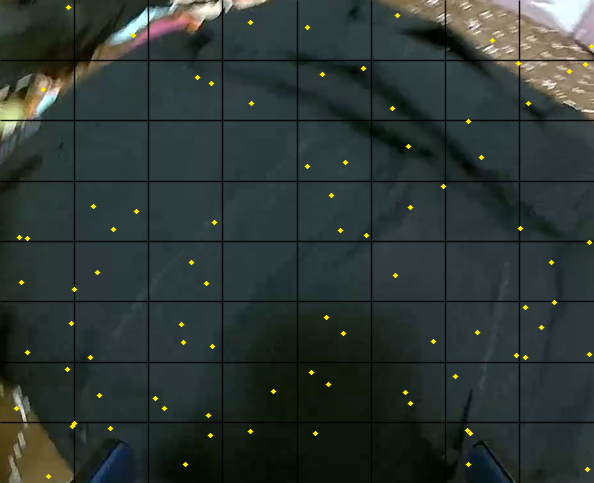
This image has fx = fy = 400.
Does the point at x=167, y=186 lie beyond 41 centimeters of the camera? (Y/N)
N
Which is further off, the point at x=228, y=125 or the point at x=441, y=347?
the point at x=228, y=125
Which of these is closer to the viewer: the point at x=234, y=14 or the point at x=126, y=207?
the point at x=126, y=207
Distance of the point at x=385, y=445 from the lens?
16.2 centimeters
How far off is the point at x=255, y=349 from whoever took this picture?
18.4 centimeters
